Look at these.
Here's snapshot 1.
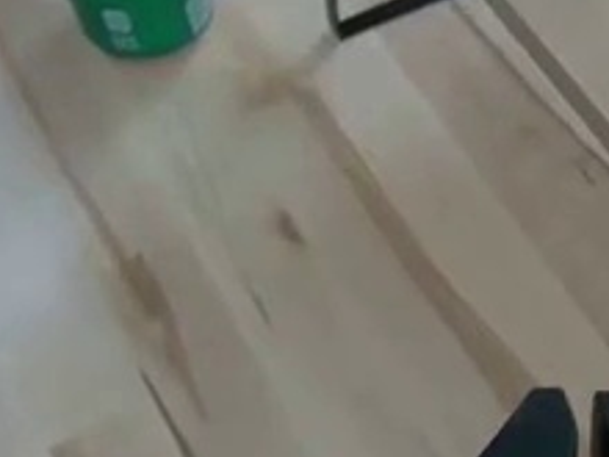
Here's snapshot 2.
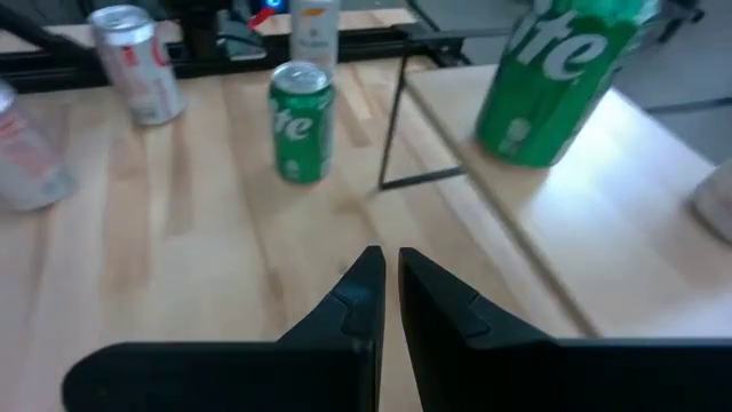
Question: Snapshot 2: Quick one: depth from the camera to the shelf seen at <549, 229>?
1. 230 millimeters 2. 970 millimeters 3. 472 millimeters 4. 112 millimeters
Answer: 1. 230 millimeters

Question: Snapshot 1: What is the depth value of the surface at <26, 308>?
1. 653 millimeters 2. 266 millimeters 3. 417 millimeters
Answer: 3. 417 millimeters

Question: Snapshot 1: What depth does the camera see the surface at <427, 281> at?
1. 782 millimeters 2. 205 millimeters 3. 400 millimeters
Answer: 3. 400 millimeters

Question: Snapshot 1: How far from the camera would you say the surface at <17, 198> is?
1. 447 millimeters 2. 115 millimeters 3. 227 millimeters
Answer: 1. 447 millimeters

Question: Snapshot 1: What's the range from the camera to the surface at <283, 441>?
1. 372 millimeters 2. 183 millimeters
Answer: 1. 372 millimeters

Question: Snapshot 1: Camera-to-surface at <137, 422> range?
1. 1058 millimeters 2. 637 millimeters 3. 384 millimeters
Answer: 3. 384 millimeters

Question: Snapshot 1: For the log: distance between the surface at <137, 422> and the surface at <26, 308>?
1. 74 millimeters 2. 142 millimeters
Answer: 1. 74 millimeters

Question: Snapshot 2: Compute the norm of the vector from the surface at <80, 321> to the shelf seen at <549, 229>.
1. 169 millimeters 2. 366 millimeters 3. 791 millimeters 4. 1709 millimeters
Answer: 2. 366 millimeters

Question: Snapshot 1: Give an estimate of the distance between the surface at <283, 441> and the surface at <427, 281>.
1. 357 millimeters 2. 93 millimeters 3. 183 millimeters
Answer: 2. 93 millimeters

